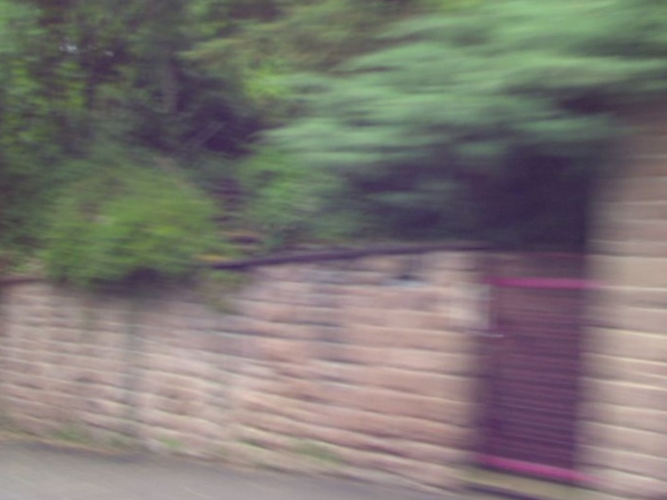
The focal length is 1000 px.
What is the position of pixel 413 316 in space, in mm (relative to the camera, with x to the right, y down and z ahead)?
(619, 509, 7794)

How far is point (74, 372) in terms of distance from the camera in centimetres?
1108

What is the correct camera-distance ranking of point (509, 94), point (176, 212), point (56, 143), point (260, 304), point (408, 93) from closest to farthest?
point (509, 94)
point (408, 93)
point (260, 304)
point (176, 212)
point (56, 143)

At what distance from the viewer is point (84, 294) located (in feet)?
36.2

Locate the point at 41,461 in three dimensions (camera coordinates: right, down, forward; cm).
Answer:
(-282, 198, 954)

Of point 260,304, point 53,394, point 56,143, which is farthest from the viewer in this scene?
point 56,143

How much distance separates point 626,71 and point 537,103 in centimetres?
66

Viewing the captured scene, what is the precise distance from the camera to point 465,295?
749 cm

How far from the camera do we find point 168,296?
1000cm

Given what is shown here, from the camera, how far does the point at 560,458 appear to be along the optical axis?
7.80 metres

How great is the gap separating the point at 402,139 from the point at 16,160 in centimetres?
742

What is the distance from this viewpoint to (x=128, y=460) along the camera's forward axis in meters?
9.29

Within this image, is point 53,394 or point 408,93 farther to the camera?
point 53,394

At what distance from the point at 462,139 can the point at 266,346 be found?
9.09 ft

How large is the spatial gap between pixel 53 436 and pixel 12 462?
4.99 feet

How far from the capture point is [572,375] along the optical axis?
347 inches

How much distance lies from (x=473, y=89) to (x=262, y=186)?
18.2 ft

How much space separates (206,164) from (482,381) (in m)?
9.11

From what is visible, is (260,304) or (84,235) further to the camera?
(84,235)

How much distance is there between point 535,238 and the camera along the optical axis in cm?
912

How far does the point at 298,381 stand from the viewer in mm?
8594

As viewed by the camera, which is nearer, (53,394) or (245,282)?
(245,282)

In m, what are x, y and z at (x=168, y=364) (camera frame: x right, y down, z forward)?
(-1.65, 1.11, 9.91)
